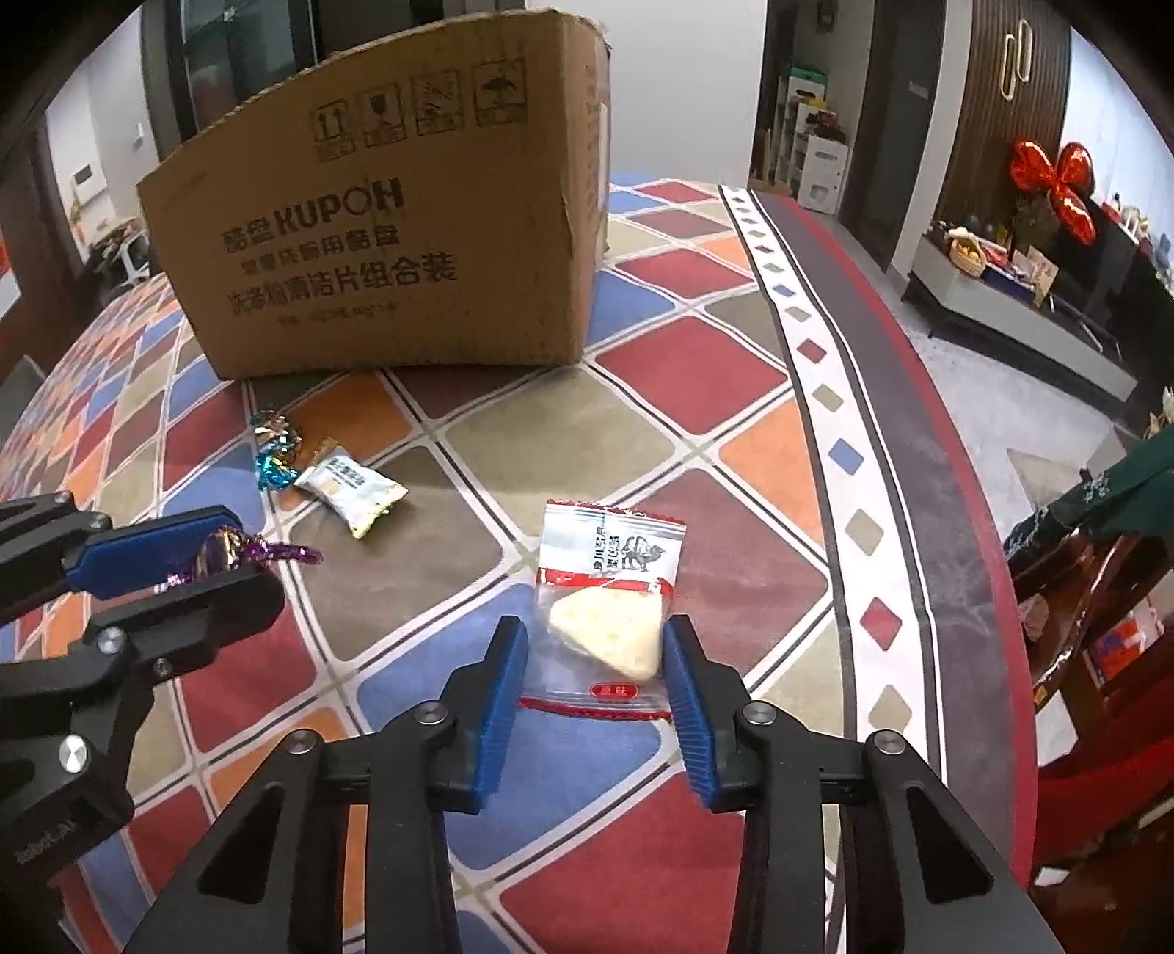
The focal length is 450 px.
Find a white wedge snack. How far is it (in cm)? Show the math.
Position in the image: (606, 602)
Endpoints: (600, 662), (610, 588)
Size in pixels = √((610 - 600)² + (662 - 588)²) = 75 px
Physical size ≈ 2.1 cm
Depth = focal length × physical size / size in pixels = 450 × 2.1 / 75 = 12.6 cm
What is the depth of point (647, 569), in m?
0.127
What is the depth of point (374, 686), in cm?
11.8
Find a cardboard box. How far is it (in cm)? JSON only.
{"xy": [397, 213], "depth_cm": 12.9}
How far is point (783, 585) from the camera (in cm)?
13.6
